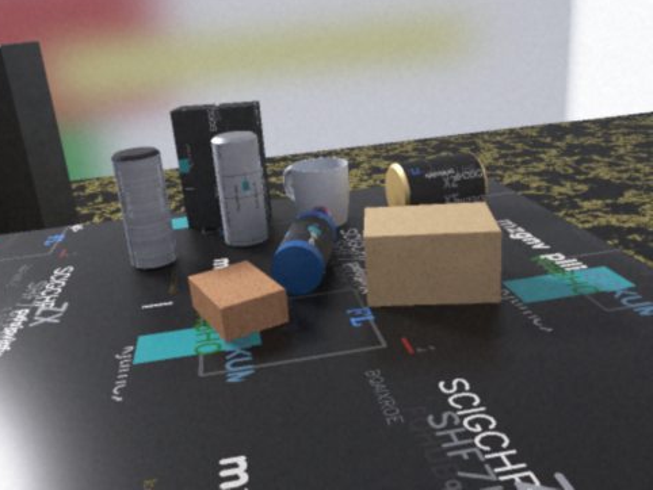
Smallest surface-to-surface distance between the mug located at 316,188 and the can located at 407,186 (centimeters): 4.9
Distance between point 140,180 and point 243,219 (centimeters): 12.9
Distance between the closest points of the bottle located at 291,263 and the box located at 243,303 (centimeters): 1.4
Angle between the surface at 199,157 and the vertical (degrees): 0
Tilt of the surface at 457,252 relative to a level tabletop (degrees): 90
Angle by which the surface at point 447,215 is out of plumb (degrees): 90
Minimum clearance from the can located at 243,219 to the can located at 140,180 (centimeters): 6.1
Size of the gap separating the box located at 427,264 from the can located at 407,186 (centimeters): 12.2
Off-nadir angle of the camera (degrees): 69
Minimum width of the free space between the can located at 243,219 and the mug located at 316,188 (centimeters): 4.8
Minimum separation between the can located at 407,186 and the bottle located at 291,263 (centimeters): 9.0
